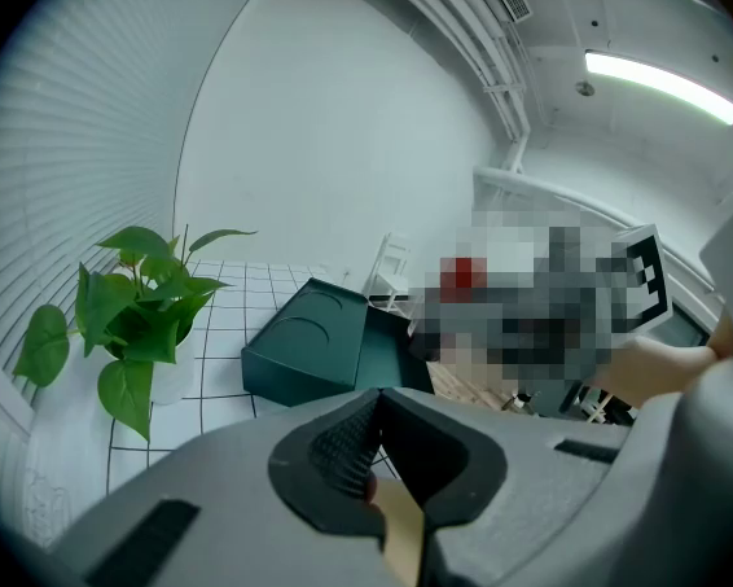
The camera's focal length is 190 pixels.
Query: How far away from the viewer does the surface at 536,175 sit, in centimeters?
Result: 175.2 centimeters
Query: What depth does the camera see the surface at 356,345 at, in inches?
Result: 11.5 inches
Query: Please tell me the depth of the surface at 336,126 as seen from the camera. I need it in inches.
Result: 45.3 inches
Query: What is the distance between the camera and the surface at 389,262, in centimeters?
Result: 212.3 centimeters
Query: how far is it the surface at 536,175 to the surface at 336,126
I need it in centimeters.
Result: 246.0 centimeters
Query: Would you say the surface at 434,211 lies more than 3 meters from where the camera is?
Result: nope
